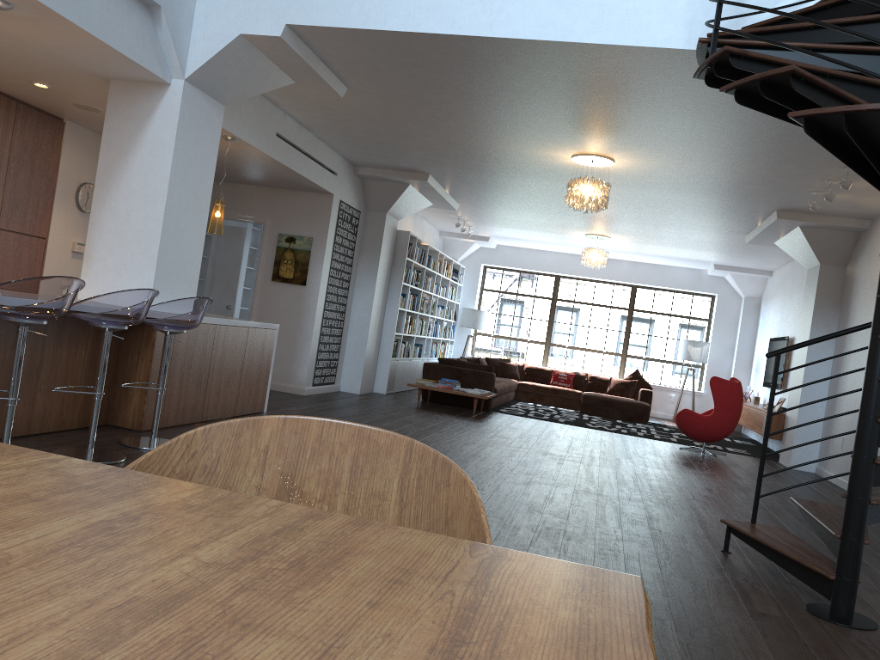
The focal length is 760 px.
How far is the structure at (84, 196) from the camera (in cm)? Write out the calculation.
Edge pixels: (88, 182), (83, 212)
Actual span ≈ 30.6 cm
Span in pixels = √((88 - 83)² + (212 - 182)²) = 30 px
Distance = focal length × actual span / span in pixels = 760 × 30.6 / 30 = 775.2 cm
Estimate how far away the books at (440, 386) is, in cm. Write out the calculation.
Edge pixels: (425, 384), (453, 386)
Actual span ≈ 39.3 cm
Span in pixels = √((453 - 425)² + (386 - 384)²) = 28 px
Distance = focal length × actual span / span in pixels = 760 × 39.3 / 28 = 1066.7 cm
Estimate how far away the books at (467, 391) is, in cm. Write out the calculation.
Edge pixels: (454, 389), (483, 392)
Actual span ≈ 40.6 cm
Span in pixels = √((483 - 454)² + (392 - 389)²) = 29 px
Distance = focal length × actual span / span in pixels = 760 × 40.6 / 29 = 1064.0 cm
